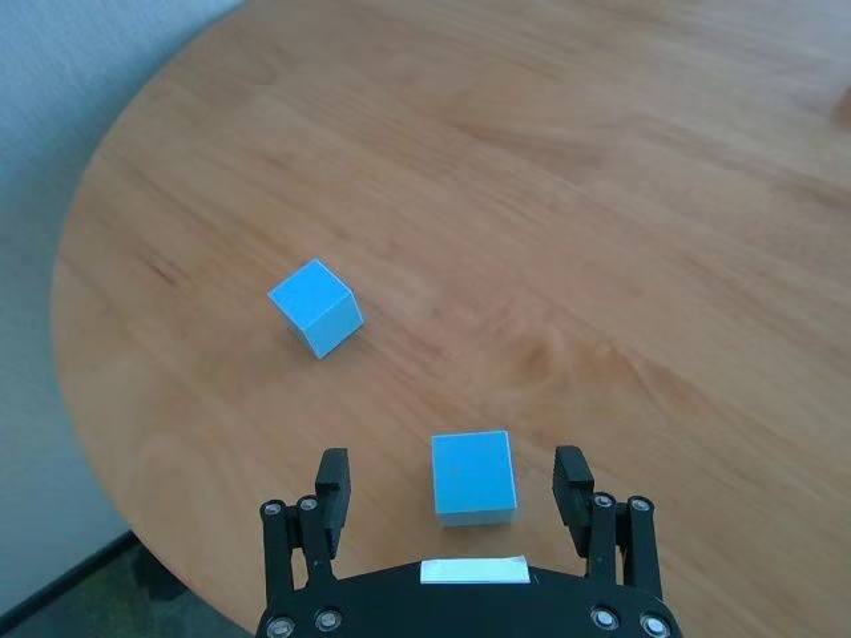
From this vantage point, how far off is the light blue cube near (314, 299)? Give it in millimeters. About 248 mm.
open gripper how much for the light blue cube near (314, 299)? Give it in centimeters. 3.3 cm or so.
